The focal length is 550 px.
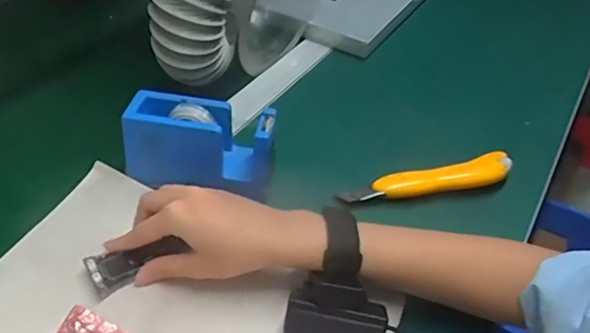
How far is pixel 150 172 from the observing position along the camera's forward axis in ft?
1.63

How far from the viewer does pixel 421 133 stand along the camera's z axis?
5.951 ft

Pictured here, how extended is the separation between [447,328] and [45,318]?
0.991 ft

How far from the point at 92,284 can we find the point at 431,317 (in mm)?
263

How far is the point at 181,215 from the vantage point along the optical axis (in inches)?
15.66

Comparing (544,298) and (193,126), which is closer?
(544,298)

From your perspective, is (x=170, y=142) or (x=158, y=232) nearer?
(x=158, y=232)

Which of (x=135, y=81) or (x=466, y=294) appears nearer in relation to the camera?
(x=466, y=294)

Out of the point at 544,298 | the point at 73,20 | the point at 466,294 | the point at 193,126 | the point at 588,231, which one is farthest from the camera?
the point at 588,231

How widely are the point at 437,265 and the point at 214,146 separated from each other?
21.0 cm

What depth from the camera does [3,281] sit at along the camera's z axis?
417 millimetres

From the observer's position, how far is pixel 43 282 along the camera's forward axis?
419 mm

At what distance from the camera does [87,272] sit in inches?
16.67

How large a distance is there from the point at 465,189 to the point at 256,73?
0.28 meters

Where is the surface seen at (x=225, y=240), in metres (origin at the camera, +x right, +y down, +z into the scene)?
(-0.050, 0.053, 0.399)

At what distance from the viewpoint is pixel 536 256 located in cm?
40.5

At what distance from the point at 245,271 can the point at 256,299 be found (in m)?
0.03

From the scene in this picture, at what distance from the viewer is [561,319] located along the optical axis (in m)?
0.35

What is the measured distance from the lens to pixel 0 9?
2.468ft

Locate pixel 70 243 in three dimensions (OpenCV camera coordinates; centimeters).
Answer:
(-18.1, 6.2, 44.3)

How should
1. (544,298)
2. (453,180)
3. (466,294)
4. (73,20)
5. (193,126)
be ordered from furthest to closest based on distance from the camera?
(73,20)
(453,180)
(193,126)
(466,294)
(544,298)

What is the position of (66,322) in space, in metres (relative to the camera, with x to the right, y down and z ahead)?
(-0.160, 0.109, 0.385)

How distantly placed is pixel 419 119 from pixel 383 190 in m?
1.31
